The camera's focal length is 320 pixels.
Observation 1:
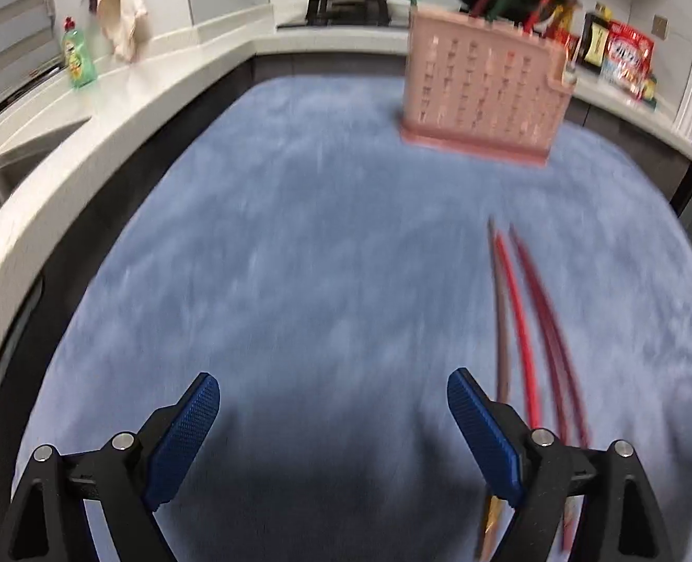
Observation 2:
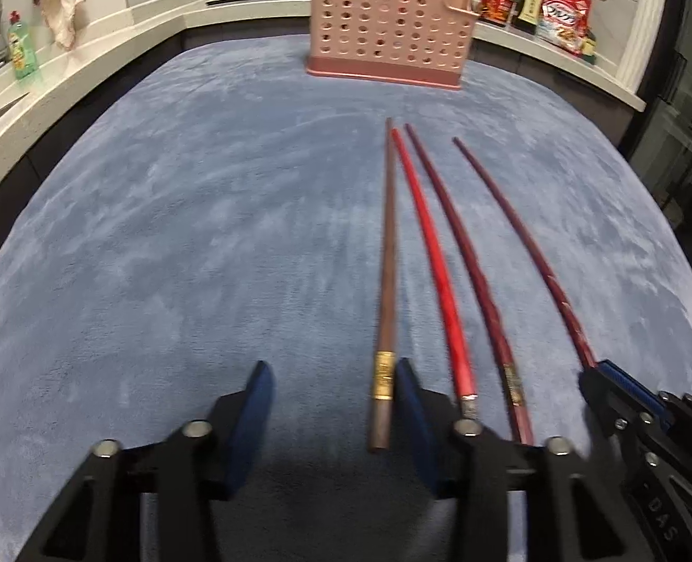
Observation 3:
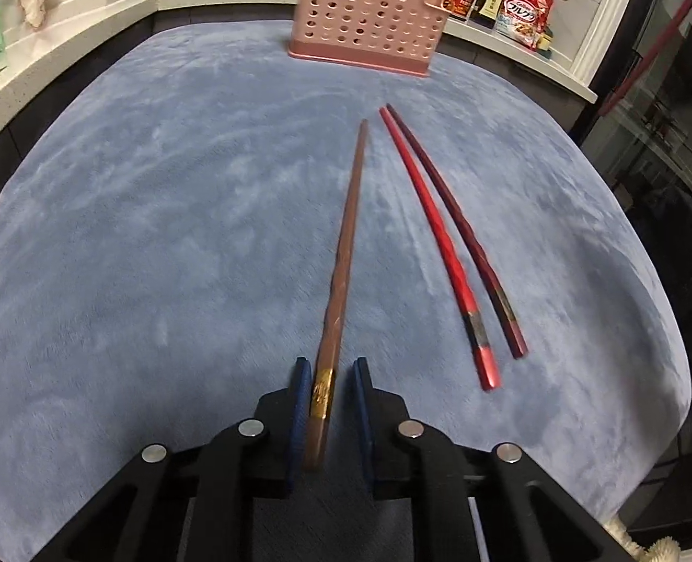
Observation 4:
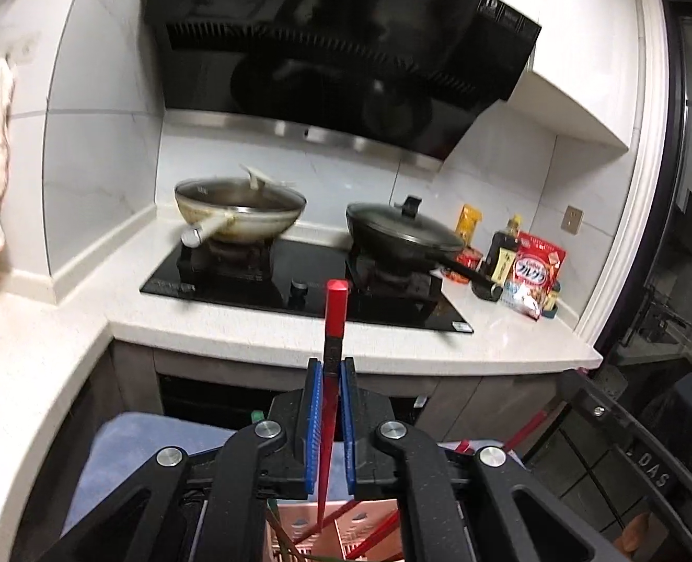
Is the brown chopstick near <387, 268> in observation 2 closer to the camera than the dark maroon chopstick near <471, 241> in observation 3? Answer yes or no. yes
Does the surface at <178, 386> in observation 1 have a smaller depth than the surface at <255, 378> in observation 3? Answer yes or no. no
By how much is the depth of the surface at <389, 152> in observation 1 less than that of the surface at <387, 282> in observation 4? 54.2 centimetres
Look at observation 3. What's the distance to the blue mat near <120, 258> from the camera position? 12.7 centimetres
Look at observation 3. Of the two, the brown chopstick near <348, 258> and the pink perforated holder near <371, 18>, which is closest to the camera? the brown chopstick
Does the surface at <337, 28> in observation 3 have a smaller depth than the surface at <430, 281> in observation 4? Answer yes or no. yes
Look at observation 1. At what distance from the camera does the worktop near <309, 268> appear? 20.7 centimetres
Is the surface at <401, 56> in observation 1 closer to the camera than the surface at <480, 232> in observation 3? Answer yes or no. no
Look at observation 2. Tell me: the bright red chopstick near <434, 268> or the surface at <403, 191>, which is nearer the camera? the bright red chopstick near <434, 268>
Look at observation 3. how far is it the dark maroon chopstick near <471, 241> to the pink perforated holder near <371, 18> 29.3 centimetres
